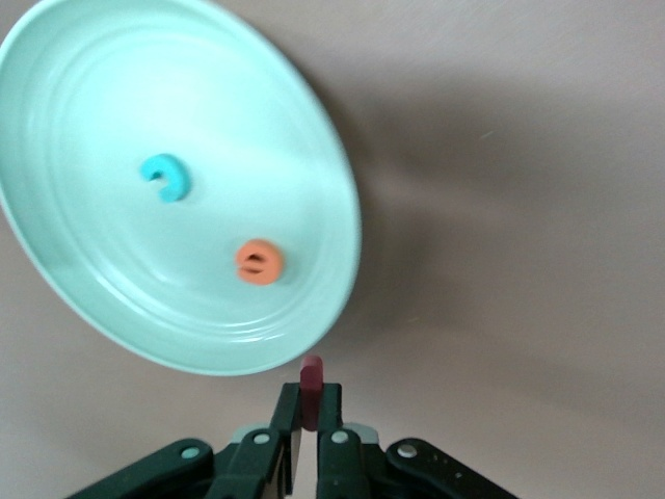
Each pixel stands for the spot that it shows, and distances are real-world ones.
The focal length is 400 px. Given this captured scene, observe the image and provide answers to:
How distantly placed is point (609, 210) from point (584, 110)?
1.80 inches

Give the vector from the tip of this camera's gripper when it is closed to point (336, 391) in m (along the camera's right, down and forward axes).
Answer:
(0.010, -0.010, -0.011)

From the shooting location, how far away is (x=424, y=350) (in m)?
0.231

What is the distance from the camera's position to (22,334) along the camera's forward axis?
30.8cm

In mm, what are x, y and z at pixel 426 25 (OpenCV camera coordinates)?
(36, -92, 160)

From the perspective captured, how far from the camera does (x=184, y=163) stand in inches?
8.07

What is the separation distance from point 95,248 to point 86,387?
0.487 feet

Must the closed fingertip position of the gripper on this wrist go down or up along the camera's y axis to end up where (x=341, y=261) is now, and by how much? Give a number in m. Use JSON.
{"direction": "up", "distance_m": 0.059}

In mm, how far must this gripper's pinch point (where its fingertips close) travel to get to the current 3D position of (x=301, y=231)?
84

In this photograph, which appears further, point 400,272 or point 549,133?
point 400,272

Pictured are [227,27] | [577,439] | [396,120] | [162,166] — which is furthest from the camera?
[577,439]

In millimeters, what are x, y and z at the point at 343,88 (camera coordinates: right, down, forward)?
(3, -73, 177)

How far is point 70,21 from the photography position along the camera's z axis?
0.563 feet

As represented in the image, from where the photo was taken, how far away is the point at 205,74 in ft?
0.590

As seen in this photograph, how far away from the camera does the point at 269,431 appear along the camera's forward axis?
12.0 cm

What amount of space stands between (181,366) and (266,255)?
9.2cm

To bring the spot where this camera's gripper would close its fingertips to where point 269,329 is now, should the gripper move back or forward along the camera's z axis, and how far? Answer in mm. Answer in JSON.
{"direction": "forward", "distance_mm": 64}

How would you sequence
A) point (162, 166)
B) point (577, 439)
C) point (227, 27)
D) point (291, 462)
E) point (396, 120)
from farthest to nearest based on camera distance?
point (577, 439)
point (162, 166)
point (396, 120)
point (227, 27)
point (291, 462)

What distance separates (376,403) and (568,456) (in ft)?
0.390

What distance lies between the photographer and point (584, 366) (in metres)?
0.212

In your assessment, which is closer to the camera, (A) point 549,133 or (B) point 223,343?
(A) point 549,133

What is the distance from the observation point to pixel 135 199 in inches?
8.69

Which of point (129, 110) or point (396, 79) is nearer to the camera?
point (396, 79)

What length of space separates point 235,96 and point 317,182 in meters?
0.054

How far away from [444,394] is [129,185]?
0.709ft

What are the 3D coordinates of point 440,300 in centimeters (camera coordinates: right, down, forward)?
(5.5, 2.5, 21.4)

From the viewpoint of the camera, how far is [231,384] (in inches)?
11.01
